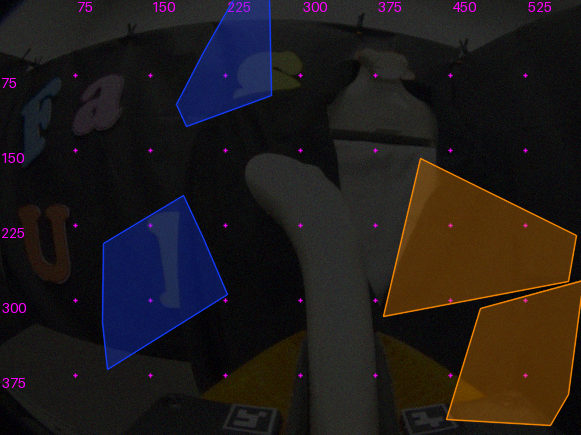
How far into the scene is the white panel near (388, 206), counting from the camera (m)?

0.263 m

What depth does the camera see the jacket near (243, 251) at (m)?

0.258 m

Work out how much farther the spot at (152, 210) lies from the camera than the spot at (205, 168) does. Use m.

0.427 m

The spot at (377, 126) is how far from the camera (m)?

0.280 m

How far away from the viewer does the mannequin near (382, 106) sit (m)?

0.284 m

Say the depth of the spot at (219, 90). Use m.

0.712 m

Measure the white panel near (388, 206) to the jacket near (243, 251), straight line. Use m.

0.146 m

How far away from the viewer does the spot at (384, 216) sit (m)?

0.262 m

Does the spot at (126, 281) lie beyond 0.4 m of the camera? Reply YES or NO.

YES

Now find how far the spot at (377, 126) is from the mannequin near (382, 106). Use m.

0.032 m

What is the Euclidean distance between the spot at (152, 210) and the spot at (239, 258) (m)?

0.571 m

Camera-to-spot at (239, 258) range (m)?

0.258 m

